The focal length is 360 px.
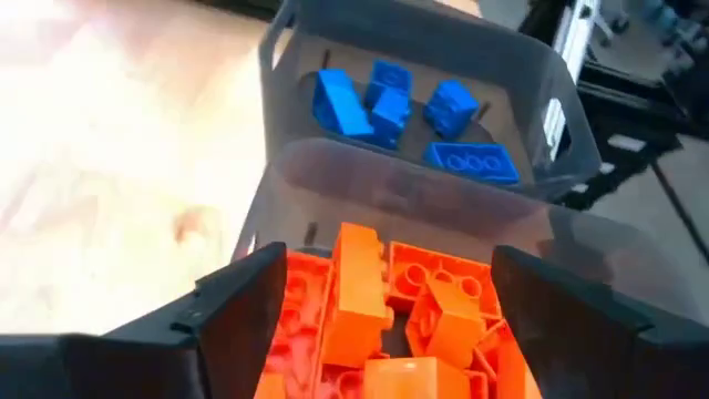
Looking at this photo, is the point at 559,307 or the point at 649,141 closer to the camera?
the point at 559,307

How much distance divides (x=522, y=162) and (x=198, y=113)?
0.264 m

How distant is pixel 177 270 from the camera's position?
18.4 cm

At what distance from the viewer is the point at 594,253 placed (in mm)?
184

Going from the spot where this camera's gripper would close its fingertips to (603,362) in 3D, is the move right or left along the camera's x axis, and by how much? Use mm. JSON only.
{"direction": "right", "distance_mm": 35}

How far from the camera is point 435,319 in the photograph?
5.86 inches

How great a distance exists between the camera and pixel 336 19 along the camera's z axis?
319 mm

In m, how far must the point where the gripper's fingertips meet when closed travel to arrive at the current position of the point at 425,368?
0.045

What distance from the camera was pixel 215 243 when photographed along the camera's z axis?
0.198m

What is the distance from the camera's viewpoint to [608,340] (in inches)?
2.51

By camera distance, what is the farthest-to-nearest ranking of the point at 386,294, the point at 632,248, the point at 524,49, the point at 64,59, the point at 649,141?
the point at 649,141, the point at 524,49, the point at 64,59, the point at 632,248, the point at 386,294

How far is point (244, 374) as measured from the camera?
3.02 inches

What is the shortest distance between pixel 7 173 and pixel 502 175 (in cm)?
29.9

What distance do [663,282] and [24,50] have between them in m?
0.401

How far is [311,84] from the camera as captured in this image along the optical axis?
11.65 inches

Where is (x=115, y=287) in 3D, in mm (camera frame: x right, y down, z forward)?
(-117, 41, 172)

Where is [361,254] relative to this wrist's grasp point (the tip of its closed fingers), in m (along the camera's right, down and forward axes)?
(-0.008, 0.004, 0.054)

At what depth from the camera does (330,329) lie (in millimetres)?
137

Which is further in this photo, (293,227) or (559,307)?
(293,227)

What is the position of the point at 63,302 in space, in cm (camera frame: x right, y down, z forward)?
(-13.5, 4.6, 16.3)

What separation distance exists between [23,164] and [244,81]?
0.480ft

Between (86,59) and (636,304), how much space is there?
327 millimetres

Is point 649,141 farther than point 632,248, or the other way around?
point 649,141

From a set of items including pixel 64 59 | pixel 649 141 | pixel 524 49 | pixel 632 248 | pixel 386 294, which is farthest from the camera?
pixel 649 141

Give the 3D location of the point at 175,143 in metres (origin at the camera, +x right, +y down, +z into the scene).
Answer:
(-0.117, -0.038, 0.229)

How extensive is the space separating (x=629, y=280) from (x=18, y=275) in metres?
0.297

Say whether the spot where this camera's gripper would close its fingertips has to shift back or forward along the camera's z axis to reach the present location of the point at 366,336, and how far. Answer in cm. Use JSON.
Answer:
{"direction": "forward", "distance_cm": 2.8}
